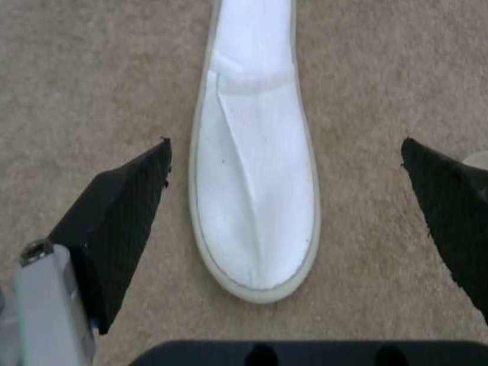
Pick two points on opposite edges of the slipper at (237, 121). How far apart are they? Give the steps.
Physical size ≈ 10.5 cm
Endpoints: (192, 125), (305, 117)
Size in pixels = √((305 − 192)² + (125 − 117)²) = 113 px
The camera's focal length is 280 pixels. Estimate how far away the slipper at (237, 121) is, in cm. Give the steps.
Distance from the camera = focal length × physical size ÷ size in pixels = 280 × 10.5 ÷ 113 = 26.0 cm
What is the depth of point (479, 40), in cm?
38.1
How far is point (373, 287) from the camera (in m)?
0.251
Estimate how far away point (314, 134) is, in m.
0.285
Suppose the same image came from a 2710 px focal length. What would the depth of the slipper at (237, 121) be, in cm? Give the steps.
Distance from the camera = focal length × physical size ÷ size in pixels = 2710 × 10.5 ÷ 113 = 251.8 cm
